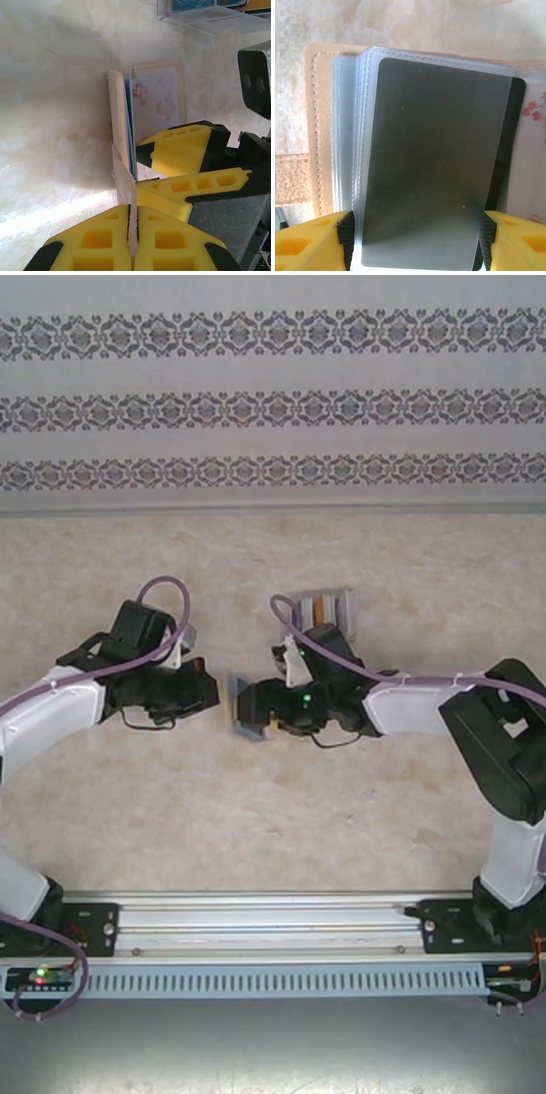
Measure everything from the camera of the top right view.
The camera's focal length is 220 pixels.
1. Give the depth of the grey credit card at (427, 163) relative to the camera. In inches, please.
Looks like 3.5 inches.
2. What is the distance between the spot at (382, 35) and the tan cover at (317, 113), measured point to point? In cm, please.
About 10.2 centimeters, straight-line.
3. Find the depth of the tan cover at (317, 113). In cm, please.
The depth is 8.4 centimeters.
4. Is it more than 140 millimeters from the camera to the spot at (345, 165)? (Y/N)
N.
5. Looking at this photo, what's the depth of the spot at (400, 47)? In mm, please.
The depth is 147 millimeters.
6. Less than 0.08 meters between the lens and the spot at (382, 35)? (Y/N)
N.
